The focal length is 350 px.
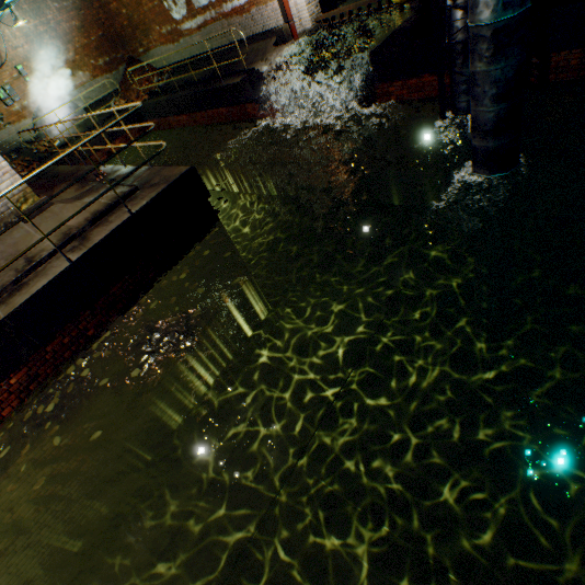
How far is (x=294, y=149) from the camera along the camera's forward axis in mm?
11215

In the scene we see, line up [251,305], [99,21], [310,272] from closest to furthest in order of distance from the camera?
[251,305], [310,272], [99,21]

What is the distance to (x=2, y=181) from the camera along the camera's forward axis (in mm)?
5935

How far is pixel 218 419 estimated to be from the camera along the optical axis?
8061mm

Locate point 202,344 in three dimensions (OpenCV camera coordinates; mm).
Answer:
(-2031, 1142, 7807)

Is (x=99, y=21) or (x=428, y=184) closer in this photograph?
(x=428, y=184)

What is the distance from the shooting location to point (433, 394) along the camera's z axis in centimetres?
765

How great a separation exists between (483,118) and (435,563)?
6565 millimetres

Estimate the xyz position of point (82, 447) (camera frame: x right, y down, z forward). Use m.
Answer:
(-3.77, 2.76, 6.27)

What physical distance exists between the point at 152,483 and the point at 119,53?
18.0 m

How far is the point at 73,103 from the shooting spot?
14.4 m

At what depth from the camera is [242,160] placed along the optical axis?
13.1 metres

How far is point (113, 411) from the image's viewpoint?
6556mm

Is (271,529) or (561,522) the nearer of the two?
(561,522)

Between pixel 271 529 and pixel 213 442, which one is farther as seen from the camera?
pixel 213 442

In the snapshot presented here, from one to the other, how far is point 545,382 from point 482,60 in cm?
593

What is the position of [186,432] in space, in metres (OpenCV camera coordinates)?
(-2.36, 3.07, 7.85)

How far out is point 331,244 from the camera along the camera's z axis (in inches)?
451

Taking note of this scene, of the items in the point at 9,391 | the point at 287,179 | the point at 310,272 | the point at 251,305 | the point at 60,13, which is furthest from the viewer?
the point at 60,13

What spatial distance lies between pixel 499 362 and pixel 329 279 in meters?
4.68

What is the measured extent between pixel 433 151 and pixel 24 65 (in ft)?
52.2

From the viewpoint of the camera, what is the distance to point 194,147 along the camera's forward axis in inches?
564

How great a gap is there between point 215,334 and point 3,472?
165 inches
